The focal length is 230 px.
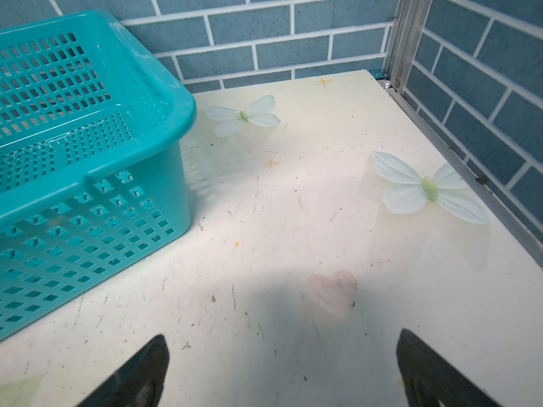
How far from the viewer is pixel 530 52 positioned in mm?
219

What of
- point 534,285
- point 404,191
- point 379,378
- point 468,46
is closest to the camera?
point 379,378

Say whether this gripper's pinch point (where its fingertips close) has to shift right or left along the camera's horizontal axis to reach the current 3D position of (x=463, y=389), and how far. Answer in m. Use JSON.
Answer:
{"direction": "right", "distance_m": 0.052}

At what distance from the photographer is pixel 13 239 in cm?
12.4

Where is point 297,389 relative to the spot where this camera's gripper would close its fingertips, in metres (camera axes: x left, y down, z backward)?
(-0.014, 0.050, -0.040)

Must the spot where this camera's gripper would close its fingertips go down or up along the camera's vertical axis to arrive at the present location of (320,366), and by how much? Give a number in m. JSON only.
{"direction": "down", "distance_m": 0.041}

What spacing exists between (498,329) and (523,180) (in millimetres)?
186

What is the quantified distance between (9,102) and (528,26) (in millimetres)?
581

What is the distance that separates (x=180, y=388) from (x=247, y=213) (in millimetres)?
130

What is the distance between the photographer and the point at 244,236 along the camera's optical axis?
0.202 meters

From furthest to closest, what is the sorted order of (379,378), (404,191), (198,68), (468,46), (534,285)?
1. (198,68)
2. (468,46)
3. (404,191)
4. (534,285)
5. (379,378)

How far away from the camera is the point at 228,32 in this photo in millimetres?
351

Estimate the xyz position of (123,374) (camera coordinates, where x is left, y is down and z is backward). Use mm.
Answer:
(46, 50, -71)

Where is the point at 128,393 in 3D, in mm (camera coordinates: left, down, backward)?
(43, 54, -69)

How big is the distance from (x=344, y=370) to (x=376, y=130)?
245mm

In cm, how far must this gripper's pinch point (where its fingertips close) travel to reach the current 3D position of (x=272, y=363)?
6.4

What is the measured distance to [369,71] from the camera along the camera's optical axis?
407 mm

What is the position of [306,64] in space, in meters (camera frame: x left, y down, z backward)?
(-0.061, -0.219, -0.394)

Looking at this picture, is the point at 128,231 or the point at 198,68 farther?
the point at 198,68

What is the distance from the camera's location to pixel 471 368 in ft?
0.427

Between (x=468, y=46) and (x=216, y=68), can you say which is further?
(x=216, y=68)

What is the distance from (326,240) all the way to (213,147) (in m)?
0.178

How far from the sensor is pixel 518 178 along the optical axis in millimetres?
243

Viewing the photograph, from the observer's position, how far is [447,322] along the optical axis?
147 mm

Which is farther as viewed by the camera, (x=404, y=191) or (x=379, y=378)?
(x=404, y=191)

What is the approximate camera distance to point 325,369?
0.137 m

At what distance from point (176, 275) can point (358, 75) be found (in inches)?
15.01
